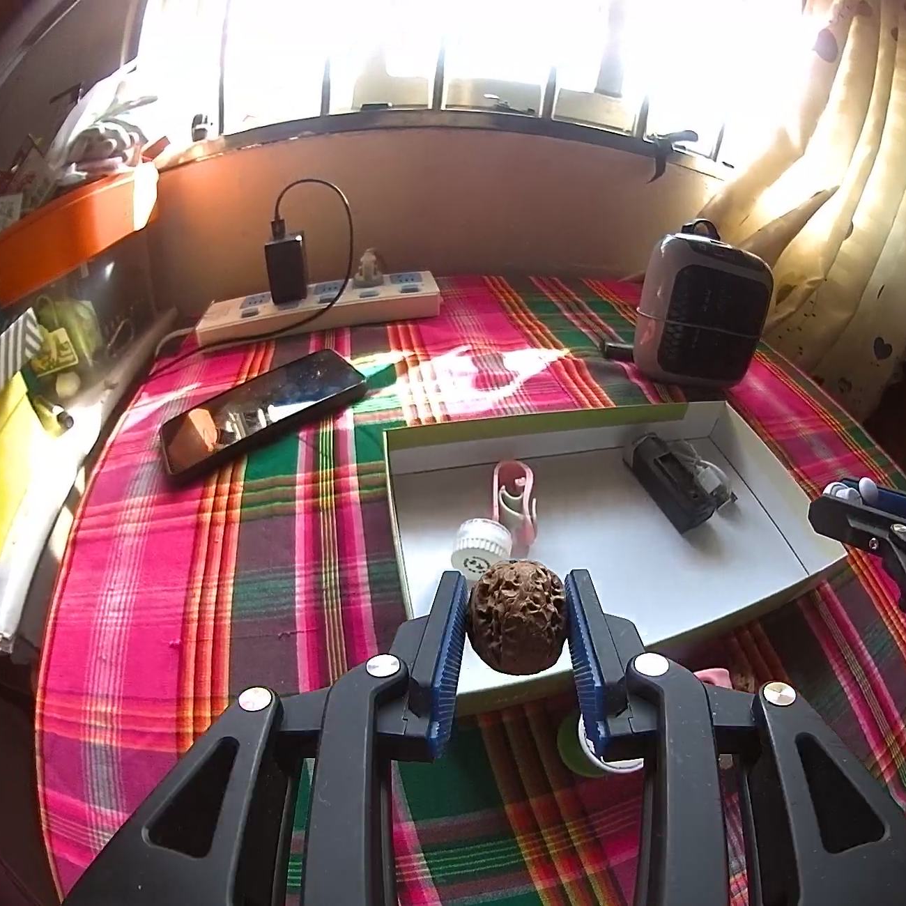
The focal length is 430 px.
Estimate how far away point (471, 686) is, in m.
0.166
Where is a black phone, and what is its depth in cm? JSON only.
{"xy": [262, 414], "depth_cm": 26.1}
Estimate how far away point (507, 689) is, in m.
0.140
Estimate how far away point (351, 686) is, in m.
0.071
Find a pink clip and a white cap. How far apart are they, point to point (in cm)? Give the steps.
Pink clip: pixel (513, 499), depth ≈ 22.7 cm
White cap: pixel (479, 544), depth ≈ 18.9 cm
Offset across the image ≈ 2.3 cm
Depth offset = 22.7 - 18.9 = 3.8 cm
Straight-line distance = sqrt(offset across the image^2 + depth offset^2) = sqrt(2.3^2 + 3.8^2) = 4.4 cm
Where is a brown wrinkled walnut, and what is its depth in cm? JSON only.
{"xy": [517, 619], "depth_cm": 10.0}
